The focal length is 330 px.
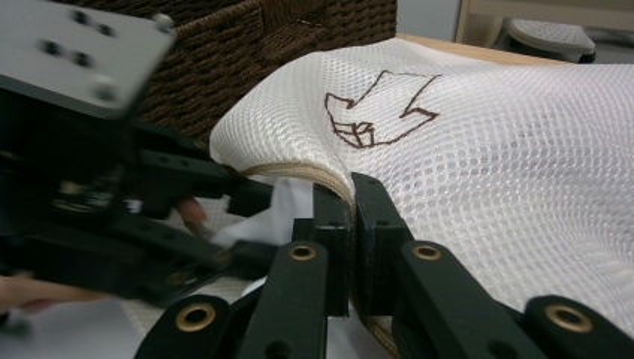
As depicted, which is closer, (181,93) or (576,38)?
(181,93)

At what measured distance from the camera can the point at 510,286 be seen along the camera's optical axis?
104 millimetres

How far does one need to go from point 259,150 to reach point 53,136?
2.67 inches

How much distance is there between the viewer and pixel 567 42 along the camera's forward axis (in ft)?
4.739

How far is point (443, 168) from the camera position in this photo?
124 millimetres

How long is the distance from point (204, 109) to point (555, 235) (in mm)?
239

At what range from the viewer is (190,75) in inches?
9.45

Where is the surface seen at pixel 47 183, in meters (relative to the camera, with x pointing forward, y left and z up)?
(0.115, 0.096, -0.001)

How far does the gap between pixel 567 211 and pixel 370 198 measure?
10.0 centimetres

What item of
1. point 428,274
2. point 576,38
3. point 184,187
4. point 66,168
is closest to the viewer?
point 428,274

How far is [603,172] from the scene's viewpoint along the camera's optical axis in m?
0.142

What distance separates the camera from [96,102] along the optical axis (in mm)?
96

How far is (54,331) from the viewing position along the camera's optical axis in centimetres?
19.4

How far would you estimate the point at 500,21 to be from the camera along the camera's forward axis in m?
1.626

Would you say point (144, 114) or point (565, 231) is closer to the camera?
point (565, 231)

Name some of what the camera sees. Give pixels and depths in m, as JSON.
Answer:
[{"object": "bag", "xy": [486, 163], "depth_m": 0.127}]

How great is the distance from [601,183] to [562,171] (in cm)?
2.1

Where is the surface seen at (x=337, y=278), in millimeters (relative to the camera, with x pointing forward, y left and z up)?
(78, -5, -24)
